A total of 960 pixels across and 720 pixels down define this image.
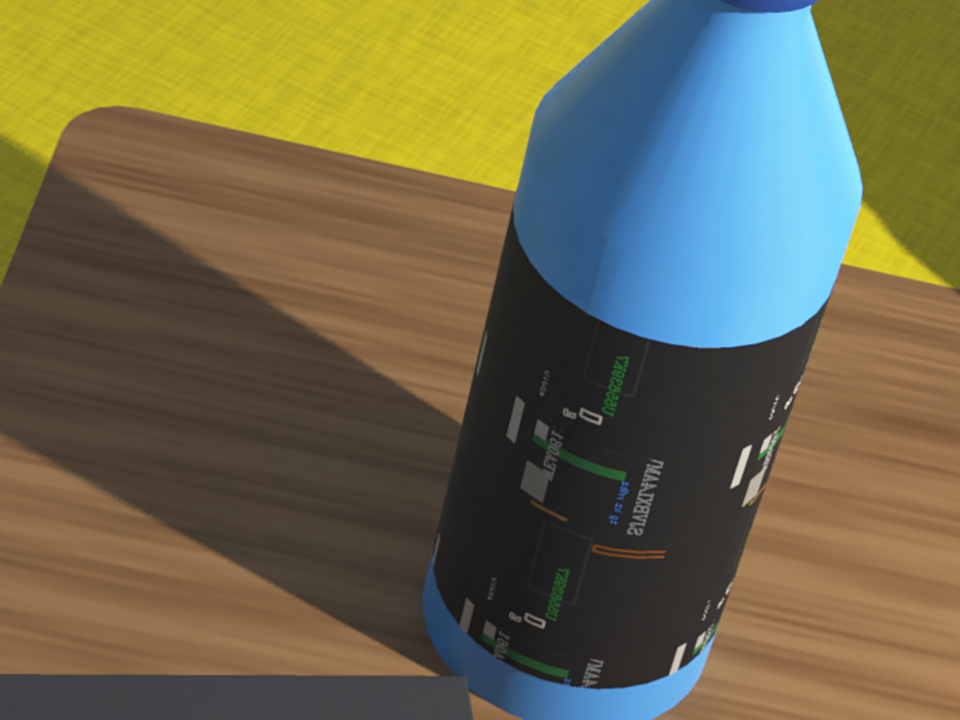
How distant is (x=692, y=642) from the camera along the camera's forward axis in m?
0.652

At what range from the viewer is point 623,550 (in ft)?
2.026

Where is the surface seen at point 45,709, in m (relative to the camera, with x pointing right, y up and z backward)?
(-0.088, -0.071, -0.591)

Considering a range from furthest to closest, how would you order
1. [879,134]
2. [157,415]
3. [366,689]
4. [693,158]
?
1. [879,134]
2. [157,415]
3. [366,689]
4. [693,158]

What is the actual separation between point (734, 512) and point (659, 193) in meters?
0.092

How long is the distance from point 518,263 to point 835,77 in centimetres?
28.7

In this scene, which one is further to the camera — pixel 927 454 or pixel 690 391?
pixel 927 454

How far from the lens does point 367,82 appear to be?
81.7 cm

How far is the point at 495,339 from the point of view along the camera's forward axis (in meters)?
0.610

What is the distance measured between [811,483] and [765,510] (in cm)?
1.7

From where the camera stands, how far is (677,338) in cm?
57.5

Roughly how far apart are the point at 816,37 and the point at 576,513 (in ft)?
0.378

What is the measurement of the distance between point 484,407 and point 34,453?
129mm

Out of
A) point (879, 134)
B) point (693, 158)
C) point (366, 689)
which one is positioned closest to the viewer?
point (693, 158)

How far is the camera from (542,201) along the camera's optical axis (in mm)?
577

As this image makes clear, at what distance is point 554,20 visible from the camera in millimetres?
853

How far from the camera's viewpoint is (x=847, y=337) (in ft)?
2.534

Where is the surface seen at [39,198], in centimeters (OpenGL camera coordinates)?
(-11.5, 4.2, -75.8)

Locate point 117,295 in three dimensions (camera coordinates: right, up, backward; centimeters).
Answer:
(-9.2, 1.6, -73.7)

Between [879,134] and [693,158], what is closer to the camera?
[693,158]

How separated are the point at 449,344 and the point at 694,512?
0.479 feet

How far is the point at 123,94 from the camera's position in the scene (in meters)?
0.795

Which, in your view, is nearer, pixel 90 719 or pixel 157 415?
pixel 90 719
